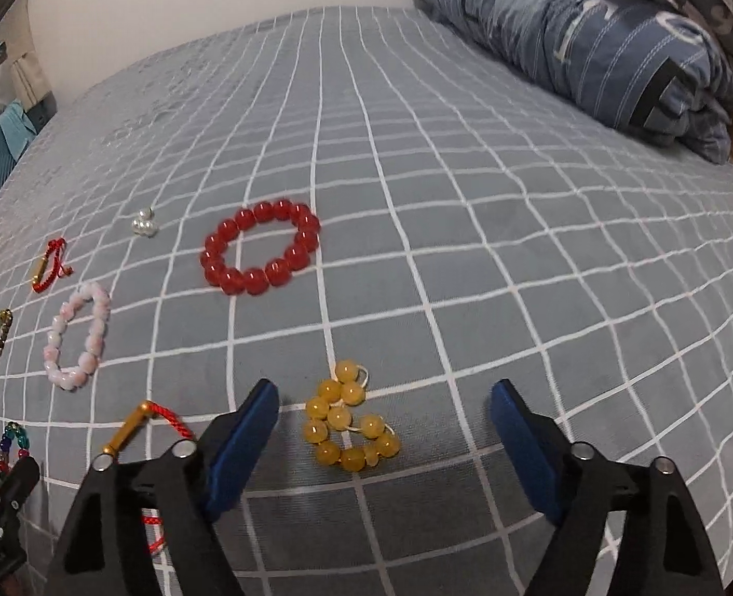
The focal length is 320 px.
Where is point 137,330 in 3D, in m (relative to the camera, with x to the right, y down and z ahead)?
(-0.136, 0.018, 0.153)

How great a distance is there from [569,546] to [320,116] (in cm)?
38.1

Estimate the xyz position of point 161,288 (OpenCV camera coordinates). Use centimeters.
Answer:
(-12.9, -0.6, 17.0)

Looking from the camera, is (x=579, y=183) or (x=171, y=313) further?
(x=579, y=183)

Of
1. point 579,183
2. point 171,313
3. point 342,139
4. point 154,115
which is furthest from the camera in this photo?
point 154,115

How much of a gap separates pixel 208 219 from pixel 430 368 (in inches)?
7.04

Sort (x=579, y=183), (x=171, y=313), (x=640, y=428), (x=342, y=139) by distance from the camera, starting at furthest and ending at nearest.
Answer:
(x=342, y=139), (x=579, y=183), (x=171, y=313), (x=640, y=428)

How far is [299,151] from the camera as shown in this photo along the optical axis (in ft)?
0.834

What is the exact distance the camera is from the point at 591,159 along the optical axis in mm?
231

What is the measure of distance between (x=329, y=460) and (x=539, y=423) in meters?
0.080

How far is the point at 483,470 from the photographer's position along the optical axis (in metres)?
0.111

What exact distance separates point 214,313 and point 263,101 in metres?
0.362

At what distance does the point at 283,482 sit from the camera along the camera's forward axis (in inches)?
4.43

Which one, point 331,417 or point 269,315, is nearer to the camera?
point 331,417

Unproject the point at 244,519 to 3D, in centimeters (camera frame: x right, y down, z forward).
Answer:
(-5.2, 9.0, 10.2)

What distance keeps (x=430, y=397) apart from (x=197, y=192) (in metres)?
0.234

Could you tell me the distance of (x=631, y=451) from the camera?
10.3cm

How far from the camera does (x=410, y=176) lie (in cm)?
22.0

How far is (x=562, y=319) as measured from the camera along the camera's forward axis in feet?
0.483

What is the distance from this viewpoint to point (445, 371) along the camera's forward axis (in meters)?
0.137

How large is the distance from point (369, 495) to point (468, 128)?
1.027ft

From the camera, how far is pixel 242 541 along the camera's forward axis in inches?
3.78

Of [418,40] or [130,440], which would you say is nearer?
[130,440]
